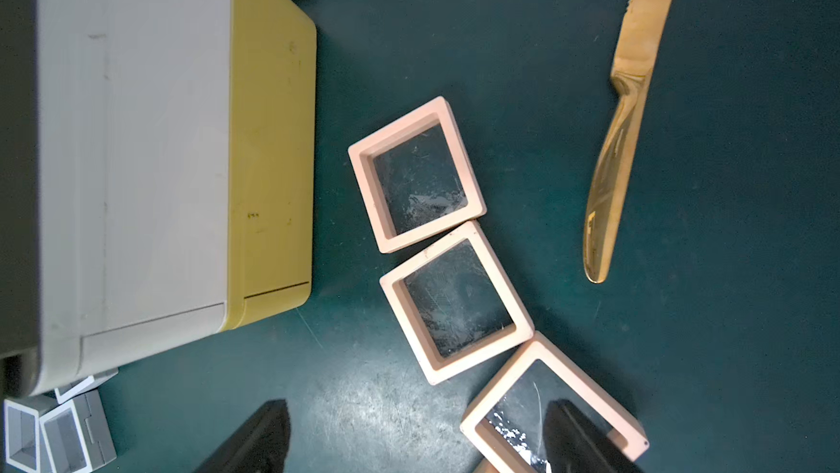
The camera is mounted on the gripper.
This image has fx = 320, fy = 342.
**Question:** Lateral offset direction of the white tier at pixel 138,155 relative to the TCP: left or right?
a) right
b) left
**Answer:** b)

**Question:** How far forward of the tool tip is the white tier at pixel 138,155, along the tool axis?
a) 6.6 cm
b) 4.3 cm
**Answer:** a)

